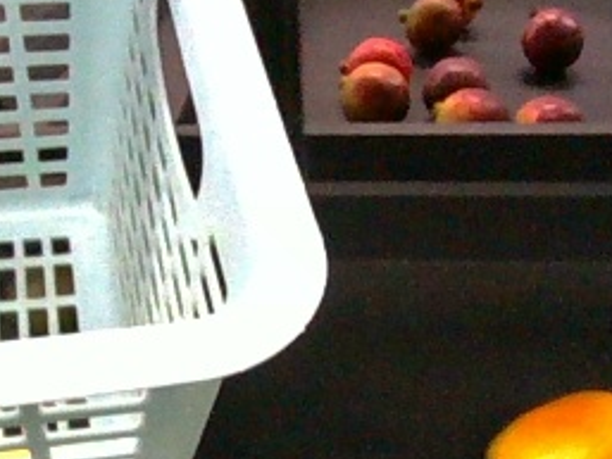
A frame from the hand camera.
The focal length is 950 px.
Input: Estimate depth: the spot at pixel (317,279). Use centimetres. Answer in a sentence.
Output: The distance between the lens and the spot at pixel (317,279) is 21.2 centimetres.
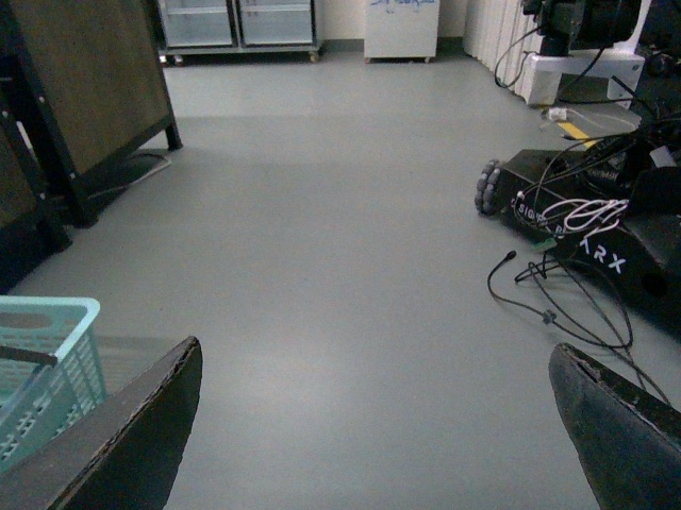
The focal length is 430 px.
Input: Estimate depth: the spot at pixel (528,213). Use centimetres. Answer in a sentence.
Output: The distance between the lens and the spot at pixel (528,213) is 102.3 centimetres.
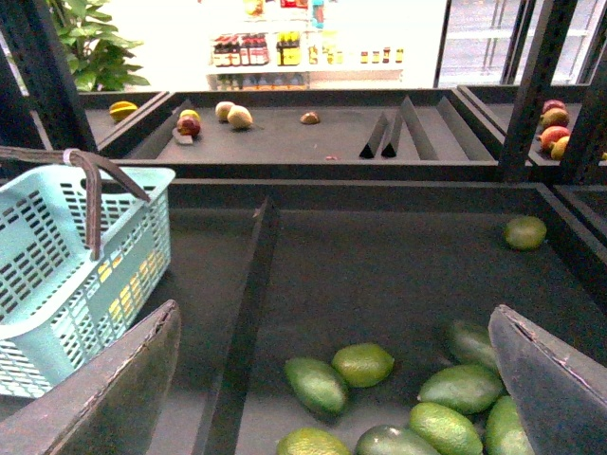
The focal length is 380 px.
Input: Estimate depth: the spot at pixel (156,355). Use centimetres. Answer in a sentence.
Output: The distance between the lens and the spot at pixel (156,355) is 8.4 centimetres.
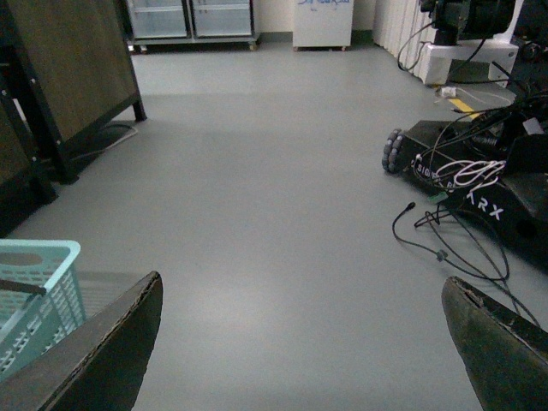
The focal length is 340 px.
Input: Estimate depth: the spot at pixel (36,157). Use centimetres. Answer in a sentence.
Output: The distance between the lens and the spot at pixel (36,157) is 109.4 centimetres.
